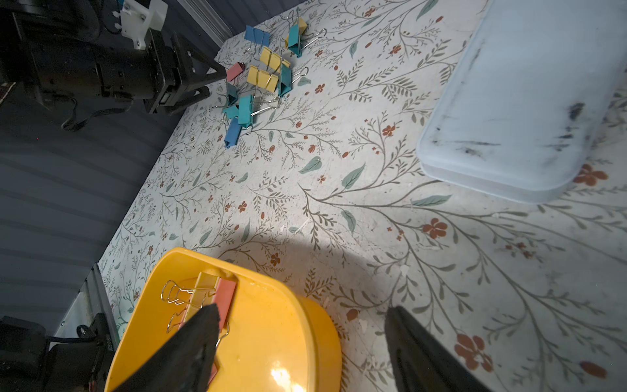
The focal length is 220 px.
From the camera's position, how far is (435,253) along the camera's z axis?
0.168 metres

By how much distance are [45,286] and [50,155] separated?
11.88 inches

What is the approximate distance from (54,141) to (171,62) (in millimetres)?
464

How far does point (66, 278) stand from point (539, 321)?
87.5cm

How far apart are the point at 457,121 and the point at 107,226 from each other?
31.53 inches

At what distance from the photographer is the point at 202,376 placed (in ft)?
0.269

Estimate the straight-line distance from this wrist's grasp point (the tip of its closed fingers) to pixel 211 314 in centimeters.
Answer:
3.9

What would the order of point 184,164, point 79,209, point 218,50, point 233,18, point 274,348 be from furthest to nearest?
point 218,50 → point 233,18 → point 79,209 → point 184,164 → point 274,348

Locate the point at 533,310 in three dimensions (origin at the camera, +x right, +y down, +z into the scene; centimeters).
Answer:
(13.5, 6.5, 13.0)

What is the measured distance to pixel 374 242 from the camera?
19.7cm

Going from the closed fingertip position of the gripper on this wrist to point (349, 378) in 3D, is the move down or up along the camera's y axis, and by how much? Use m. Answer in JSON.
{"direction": "down", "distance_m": 0.082}

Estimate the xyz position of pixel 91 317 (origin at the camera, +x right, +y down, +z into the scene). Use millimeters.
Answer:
(-460, 253, 475)

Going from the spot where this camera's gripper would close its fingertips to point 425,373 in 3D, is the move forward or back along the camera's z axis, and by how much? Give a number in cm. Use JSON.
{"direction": "back", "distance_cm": 2.8}

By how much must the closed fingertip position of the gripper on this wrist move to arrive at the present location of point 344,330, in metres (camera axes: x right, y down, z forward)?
(0.033, 0.057, 0.088)

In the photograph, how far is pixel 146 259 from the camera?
433mm

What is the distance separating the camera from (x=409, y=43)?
10.33 inches

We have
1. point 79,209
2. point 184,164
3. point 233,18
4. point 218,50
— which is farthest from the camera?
point 218,50

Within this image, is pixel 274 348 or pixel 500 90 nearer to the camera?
pixel 500 90

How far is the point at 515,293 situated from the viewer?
0.136 metres

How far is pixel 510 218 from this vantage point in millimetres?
151

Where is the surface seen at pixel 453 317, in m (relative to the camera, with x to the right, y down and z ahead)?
(0.101, 0.079, 0.148)

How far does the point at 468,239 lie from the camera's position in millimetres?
160

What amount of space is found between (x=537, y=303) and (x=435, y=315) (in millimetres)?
55

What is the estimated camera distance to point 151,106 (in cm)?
31.2

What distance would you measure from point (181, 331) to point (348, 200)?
0.180 m

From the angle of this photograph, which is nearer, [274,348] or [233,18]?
[274,348]
